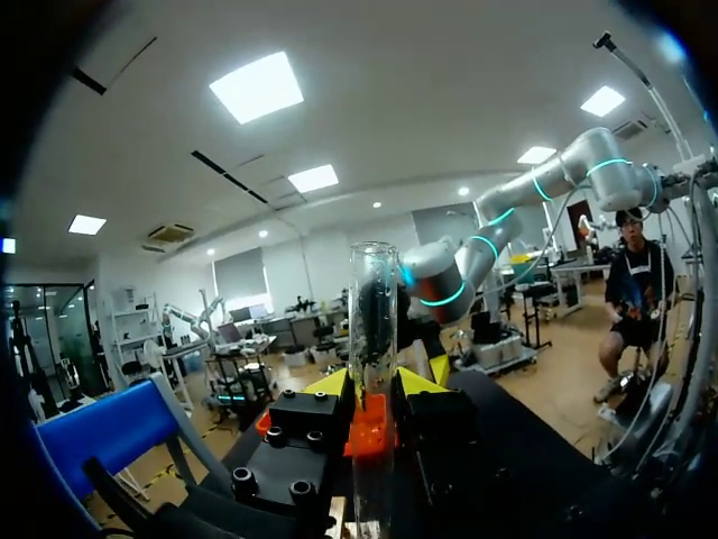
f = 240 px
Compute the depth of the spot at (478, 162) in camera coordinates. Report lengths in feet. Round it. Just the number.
11
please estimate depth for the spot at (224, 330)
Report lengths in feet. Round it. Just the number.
6
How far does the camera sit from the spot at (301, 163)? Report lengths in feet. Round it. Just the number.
8
